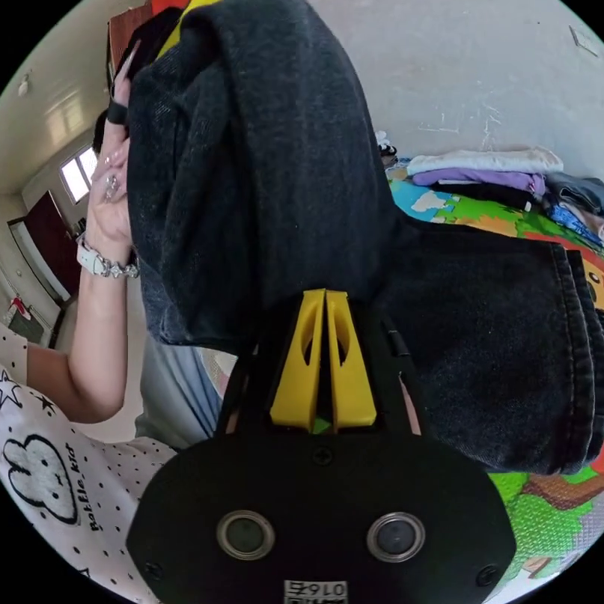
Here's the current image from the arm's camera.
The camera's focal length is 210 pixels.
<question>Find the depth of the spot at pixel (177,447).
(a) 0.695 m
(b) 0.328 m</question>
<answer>b</answer>
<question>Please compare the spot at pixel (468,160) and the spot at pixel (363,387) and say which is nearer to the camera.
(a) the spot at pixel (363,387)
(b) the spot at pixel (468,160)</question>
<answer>a</answer>
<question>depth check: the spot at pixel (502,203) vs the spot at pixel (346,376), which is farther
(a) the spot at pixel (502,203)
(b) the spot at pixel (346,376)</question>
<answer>a</answer>
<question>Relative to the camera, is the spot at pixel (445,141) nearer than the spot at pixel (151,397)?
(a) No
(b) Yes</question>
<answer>a</answer>
